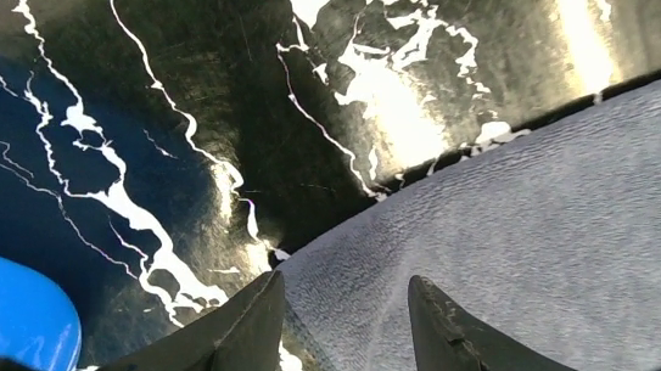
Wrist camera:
[request] How distant is the tub seen at [4, 316] from the gripper fingertips? (in centimeters)
[reply] The tub seen at [4, 316] is 10.8 cm away.
